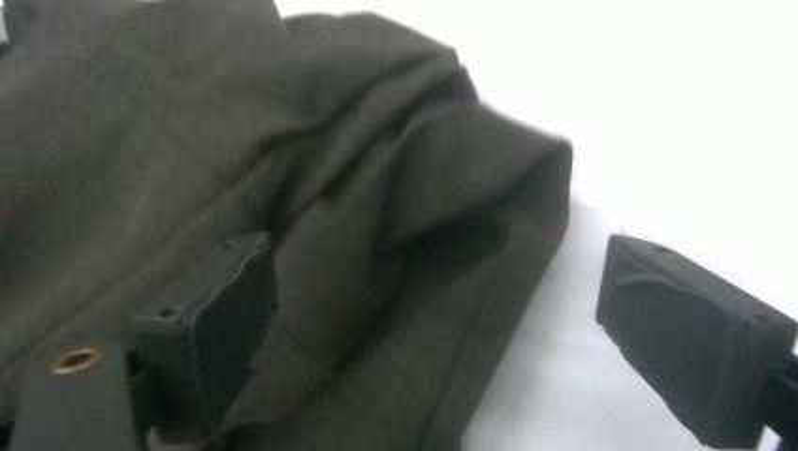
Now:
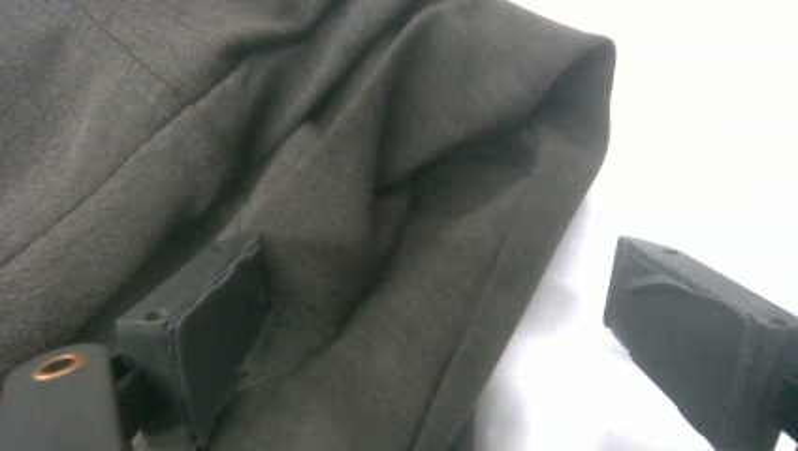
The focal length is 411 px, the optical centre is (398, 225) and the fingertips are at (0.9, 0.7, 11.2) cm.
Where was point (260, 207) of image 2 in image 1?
[281, 268]
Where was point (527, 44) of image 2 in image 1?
[502, 145]
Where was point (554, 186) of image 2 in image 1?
[523, 259]
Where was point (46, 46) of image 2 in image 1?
[112, 135]
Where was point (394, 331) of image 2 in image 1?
[392, 379]
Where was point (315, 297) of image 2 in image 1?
[318, 345]
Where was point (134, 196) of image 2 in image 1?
[182, 262]
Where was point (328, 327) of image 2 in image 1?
[327, 373]
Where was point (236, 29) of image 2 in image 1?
[268, 126]
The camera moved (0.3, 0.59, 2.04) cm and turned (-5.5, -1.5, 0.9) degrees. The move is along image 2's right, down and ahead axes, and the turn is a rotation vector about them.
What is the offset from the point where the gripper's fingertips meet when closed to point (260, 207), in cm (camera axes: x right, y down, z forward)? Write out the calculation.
Match in image 1: (281, 268)
Lens distortion: small
With the camera's turn undone = (281, 268) rotated by (5.5, 1.5, -0.9) degrees = (294, 230)
Shift in x = 294 - 260 = 34 px
Pixels from centre = 294 - 398 = -104 px
Depth = (focal length × move right - pixels from centre × move ahead) / shift = (411 × 0.3 - (-104) × 2.04) / 34 = (123.3 - (-212.16)) / 34 = 335.46 / 34 = 9.9 cm
Right of the camera = (x - centre x) × depth / focal length = (260 - 398) × 9.9 / 411 = -3.3 cm
Down from the camera = (y - centre y) × depth / focal length = (207 - 225) × 9.9 / 411 = -0.4 cm
Offset = (right, down, depth) - fingertips = (-3.3, -0.4, 9.9) - (0.9, 0.7, 11.2) = (-4.2, -1.1, -1.3) cm
Between the fingers? maybe
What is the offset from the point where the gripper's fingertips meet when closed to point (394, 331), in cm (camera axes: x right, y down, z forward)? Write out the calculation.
Match in image 1: (392, 379)
Lens distortion: small
With the camera's turn undone = (392, 379) rotated by (5.5, 1.5, -0.9) degrees = (405, 335)
Shift in x = 405 - 394 = 11 px
Pixels from centre = 405 - 398 = 7 px
Depth = (focal length × move right - pixels from centre × move ahead) / shift = (411 × 0.3 - 7 × 2.04) / 11 = (123.3 - 14.28) / 11 = 109.02 / 11 = 9.9 cm
Right of the camera = (x - centre x) × depth / focal length = (394 - 398) × 9.9 / 411 = -0.1 cm
Down from the camera = (y - centre y) × depth / focal length = (331 - 225) × 9.9 / 411 = 2.6 cm
Offset = (right, down, depth) - fingertips = (-0.1, 2.6, 9.9) - (0.9, 0.7, 11.2) = (-1.0, 1.9, -1.3) cm
Between the fingers? maybe
